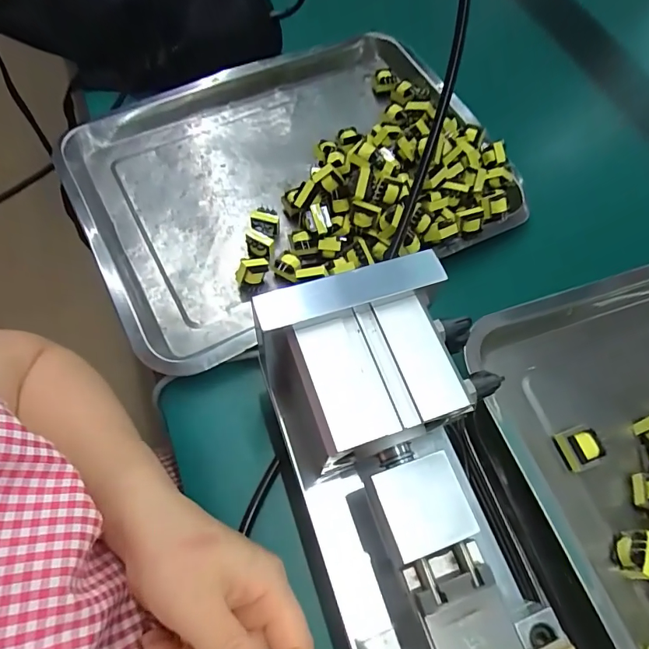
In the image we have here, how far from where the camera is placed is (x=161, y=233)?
391 millimetres

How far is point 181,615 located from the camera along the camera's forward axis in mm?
191

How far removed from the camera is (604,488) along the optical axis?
290mm

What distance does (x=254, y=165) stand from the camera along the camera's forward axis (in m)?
0.442

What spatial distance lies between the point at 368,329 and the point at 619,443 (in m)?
0.215

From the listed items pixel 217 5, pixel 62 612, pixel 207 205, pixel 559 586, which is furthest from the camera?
pixel 217 5

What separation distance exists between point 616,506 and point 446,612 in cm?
16.4

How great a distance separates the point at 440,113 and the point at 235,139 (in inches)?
8.56

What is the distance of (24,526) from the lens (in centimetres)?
20.0

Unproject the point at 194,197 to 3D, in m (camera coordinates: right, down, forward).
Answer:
(-0.122, -0.120, 0.412)

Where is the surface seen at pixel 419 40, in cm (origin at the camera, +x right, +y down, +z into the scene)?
(15.9, -47.8, 73.8)

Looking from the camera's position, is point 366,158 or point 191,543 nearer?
point 191,543

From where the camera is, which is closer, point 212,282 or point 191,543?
point 191,543

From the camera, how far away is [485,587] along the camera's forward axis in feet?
0.648

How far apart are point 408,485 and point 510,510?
0.132 meters

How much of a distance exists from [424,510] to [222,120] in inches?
16.51

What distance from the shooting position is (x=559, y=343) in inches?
12.87

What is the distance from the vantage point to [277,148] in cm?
45.0

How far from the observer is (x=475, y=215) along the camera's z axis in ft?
1.241

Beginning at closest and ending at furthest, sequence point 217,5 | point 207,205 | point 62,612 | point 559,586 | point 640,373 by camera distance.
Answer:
point 62,612 < point 559,586 < point 640,373 < point 207,205 < point 217,5

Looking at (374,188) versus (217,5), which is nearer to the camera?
(374,188)

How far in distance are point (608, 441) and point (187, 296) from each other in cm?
33.4

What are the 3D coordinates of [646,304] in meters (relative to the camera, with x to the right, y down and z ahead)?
(0.253, -0.016, 0.345)
